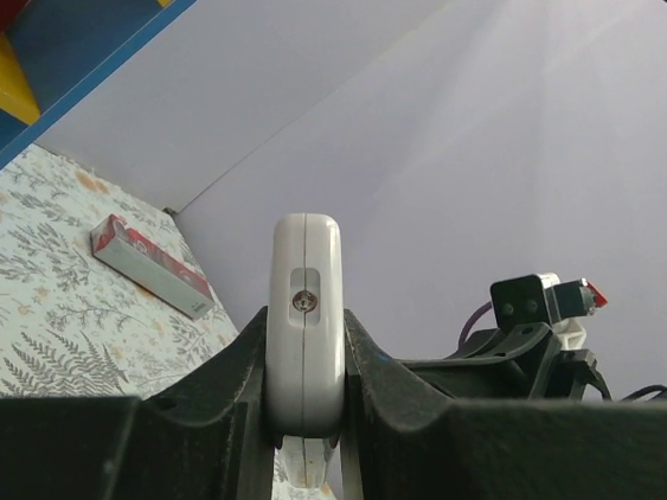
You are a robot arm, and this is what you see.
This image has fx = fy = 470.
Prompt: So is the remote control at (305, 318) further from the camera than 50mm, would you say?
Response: Yep.

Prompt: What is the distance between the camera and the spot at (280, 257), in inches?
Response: It's about 4.1in away.

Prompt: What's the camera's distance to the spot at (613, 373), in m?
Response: It's about 0.723m away.

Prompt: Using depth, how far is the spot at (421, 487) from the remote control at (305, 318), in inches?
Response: Around 2.4in.

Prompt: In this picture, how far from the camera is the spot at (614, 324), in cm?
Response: Estimated at 73.9cm.

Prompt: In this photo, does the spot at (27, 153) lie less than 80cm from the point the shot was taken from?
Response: Yep.

